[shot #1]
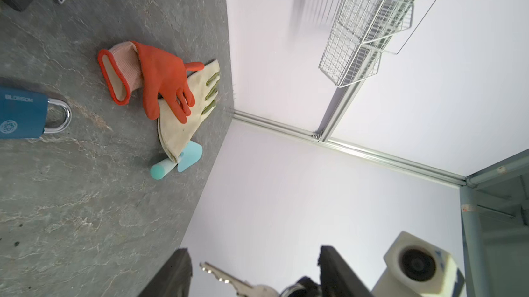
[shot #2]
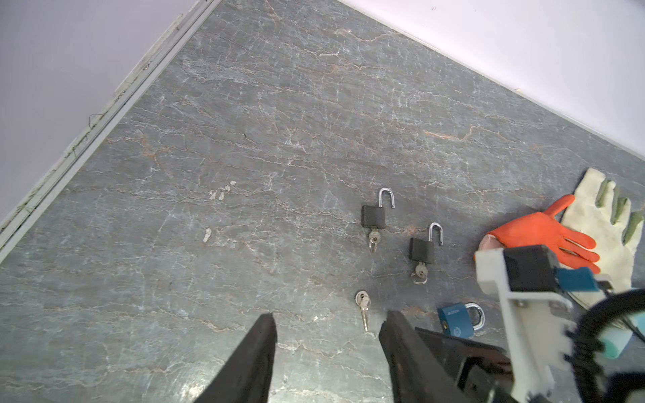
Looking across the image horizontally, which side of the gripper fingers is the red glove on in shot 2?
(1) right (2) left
1
